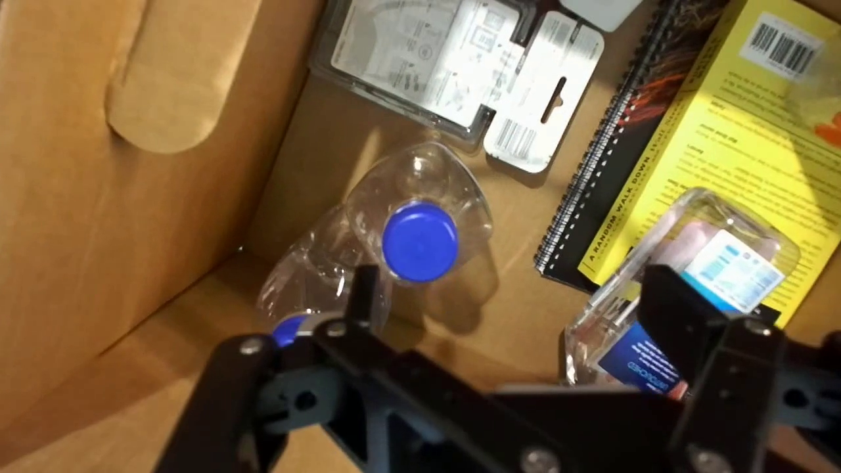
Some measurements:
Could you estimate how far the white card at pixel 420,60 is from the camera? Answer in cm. About 32.1 cm
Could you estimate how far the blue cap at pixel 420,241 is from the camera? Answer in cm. About 19.2 cm
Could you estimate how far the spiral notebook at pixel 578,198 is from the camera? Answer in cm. About 35.5 cm
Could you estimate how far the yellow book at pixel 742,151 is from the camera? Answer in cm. About 31.1 cm
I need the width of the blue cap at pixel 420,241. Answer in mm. About 31 mm
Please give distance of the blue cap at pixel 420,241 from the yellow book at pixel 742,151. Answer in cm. About 24.6 cm
